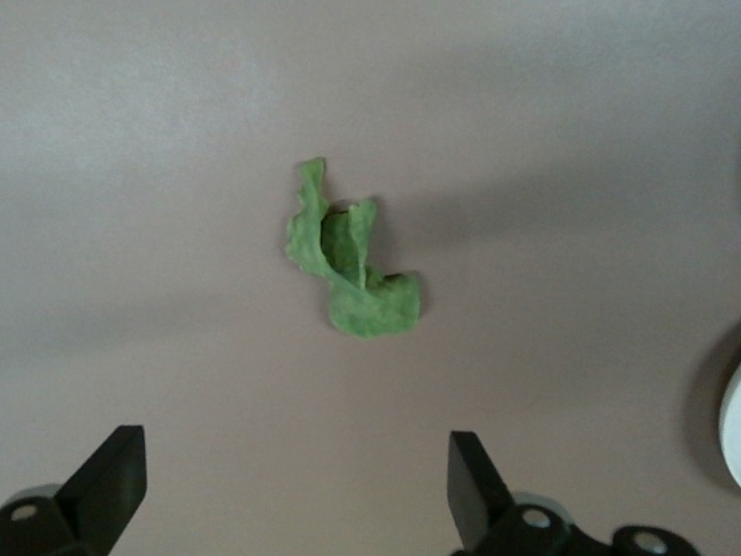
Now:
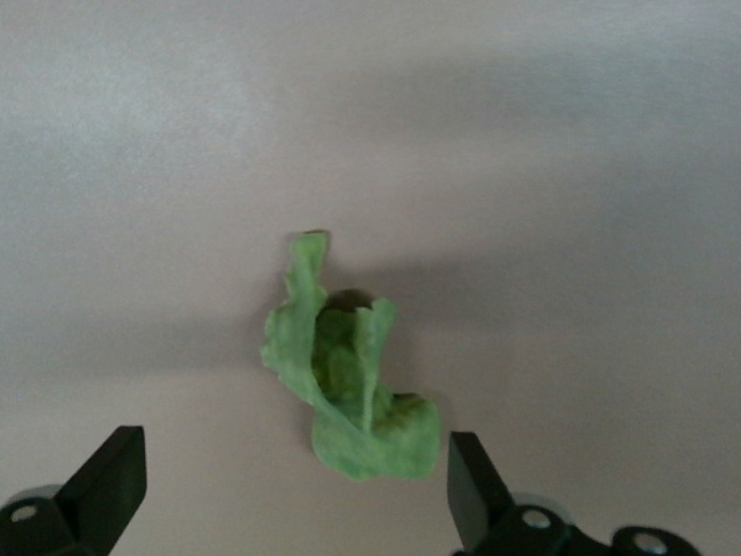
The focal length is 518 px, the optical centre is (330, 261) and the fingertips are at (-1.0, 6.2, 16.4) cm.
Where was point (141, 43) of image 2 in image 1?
[182, 38]
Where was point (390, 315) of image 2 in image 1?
[373, 211]
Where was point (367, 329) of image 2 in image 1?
[357, 219]
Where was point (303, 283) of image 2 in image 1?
[310, 194]
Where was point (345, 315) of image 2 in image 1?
[342, 216]
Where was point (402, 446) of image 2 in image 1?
[391, 302]
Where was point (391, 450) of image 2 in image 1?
[383, 303]
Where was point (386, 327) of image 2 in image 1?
[371, 219]
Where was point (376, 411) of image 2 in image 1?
[370, 280]
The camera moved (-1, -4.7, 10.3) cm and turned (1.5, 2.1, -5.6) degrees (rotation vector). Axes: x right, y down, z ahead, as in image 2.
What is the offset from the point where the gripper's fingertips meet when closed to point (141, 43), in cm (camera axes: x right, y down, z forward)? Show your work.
In image 1: (182, 38)
Lens distortion: small
Corrected for the turn = (182, 38) rotated by (-1.5, -2.1, 5.6) degrees = (185, 37)
Parallax in x = 185 - 141 = 44 px
Pixels from centre = 185 - 330 = -145 px
Depth = (focal length * move right - pixels from centre * move ahead) / parallax = (518 * (-1) - (-145) * 10.3) / 44 = (-518 - (-1493.5)) / 44 = 975.5 / 44 = 22.2 cm
Right of the camera = (x - centre x) * depth / focal length = (141 - 330) * 22.2 / 518 = -8.1 cm
Down from the camera = (y - centre y) * depth / focal length = (43 - 261) * 22.2 / 518 = -9.3 cm
From the fingertips = (right, down, depth) - fingertips = (-8.1, -9.3, 22.2) - (-1.0, 6.2, 16.4) = (-7.1, -15.5, 5.8) cm
Would the fingertips close on that exact spot? no
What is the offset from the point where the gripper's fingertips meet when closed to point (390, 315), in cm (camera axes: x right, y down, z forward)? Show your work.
In image 1: (373, 211)
Lens distortion: small
Corrected for the turn = (373, 211) rotated by (-1.5, -2.1, 5.6) degrees = (358, 228)
Parallax in y = 228 - 315 = -87 px
Pixels from centre = 228 - 261 = -33 px
Depth = (focal length * move down - pixels from centre * move ahead) / parallax = (518 * (-4.7) - (-33) * 10.3) / (-87) = (-2434.6 - (-339.9)) / (-87) = -2094.7 / (-87) = 24.1 cm
Right of the camera = (x - centre x) * depth / focal length = (390 - 330) * 24.1 / 518 = 2.8 cm
Down from the camera = (y - centre y) * depth / focal length = (315 - 261) * 24.1 / 518 = 2.5 cm
From the fingertips = (right, down, depth) - fingertips = (2.8, 2.5, 24.1) - (-1.0, 6.2, 16.4) = (3.8, -3.7, 7.7) cm
Would the fingertips close on that exact spot? no
